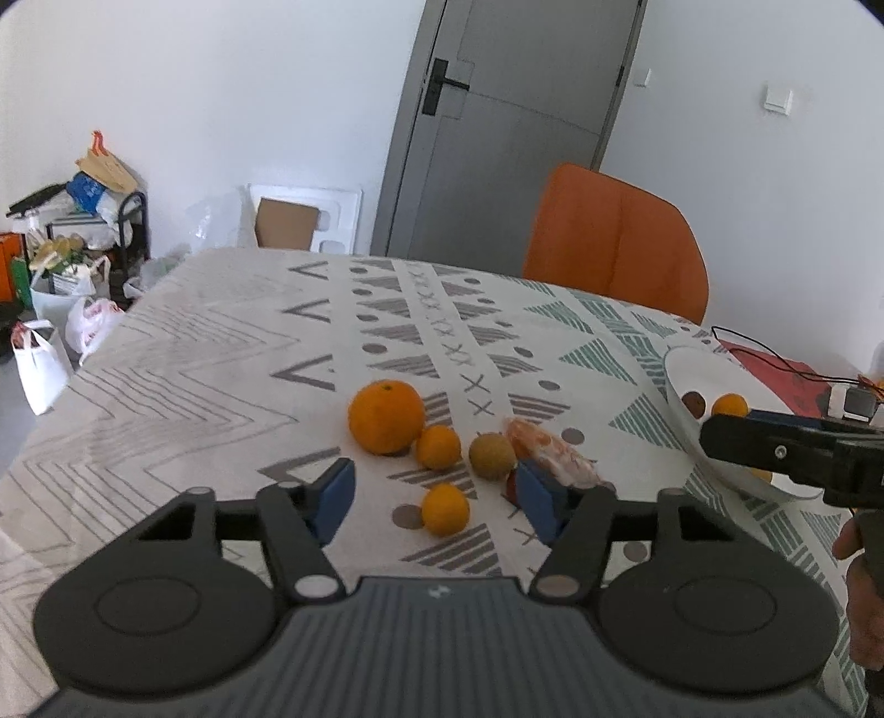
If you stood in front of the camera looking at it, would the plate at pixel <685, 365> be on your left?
Yes.
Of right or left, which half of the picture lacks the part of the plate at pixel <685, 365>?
Left.
